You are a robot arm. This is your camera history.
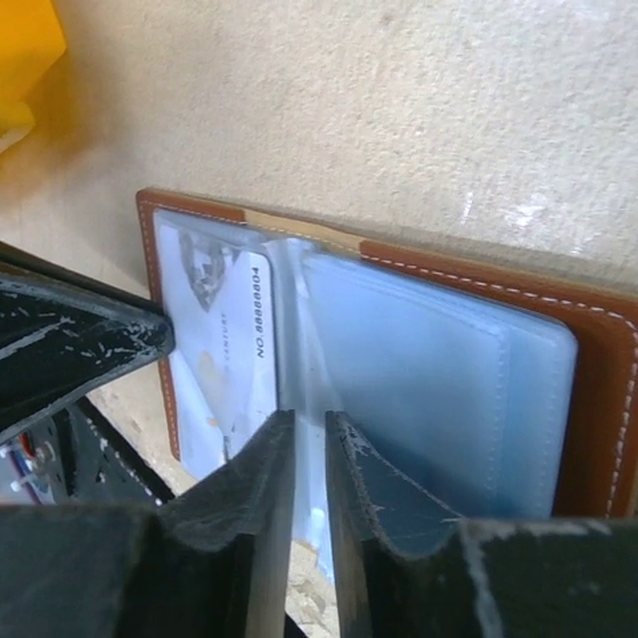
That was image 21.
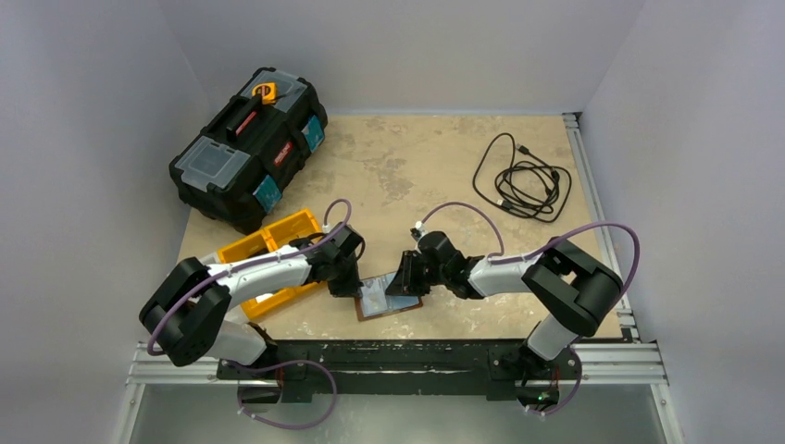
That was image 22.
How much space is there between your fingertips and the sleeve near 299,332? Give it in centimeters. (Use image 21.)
2.5 cm.
